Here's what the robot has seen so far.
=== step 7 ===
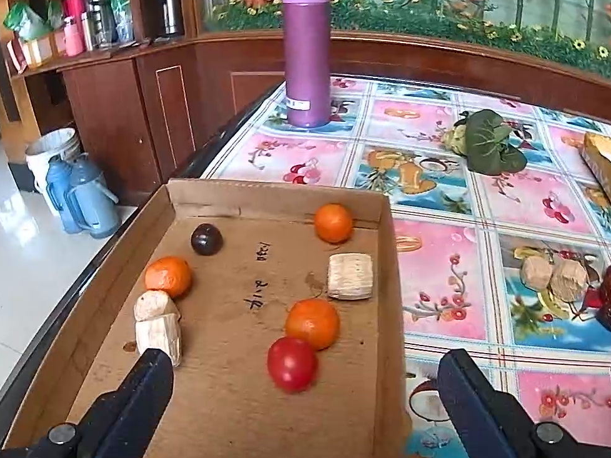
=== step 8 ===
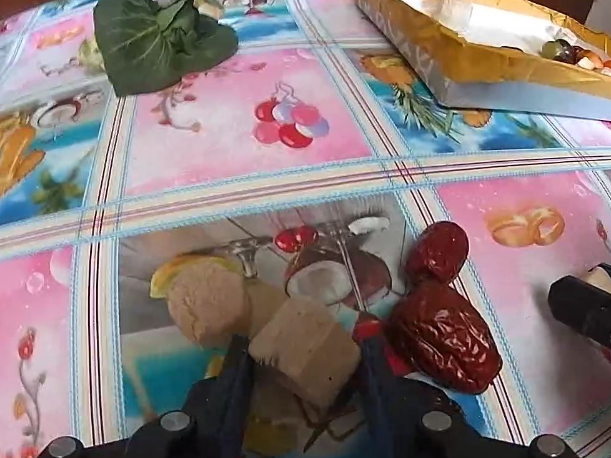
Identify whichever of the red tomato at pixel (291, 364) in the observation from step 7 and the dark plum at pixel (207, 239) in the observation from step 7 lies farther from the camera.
the dark plum
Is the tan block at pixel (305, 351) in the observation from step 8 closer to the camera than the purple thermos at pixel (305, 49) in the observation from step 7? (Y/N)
Y
